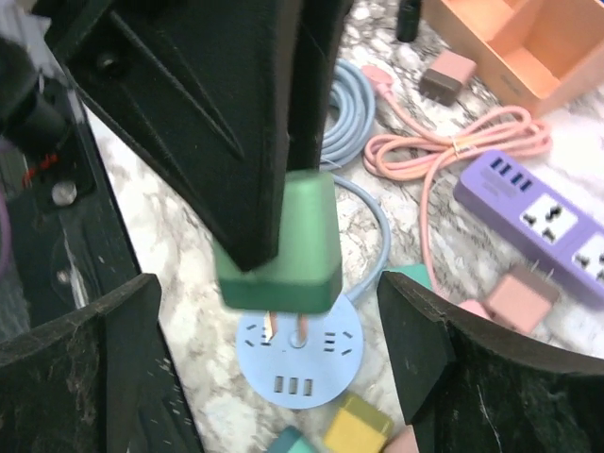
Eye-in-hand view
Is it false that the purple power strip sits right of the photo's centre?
No
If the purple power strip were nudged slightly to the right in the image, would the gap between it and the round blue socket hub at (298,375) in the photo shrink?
No
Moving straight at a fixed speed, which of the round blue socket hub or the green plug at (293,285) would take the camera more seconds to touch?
The round blue socket hub
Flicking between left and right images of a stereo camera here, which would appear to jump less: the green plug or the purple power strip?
The purple power strip
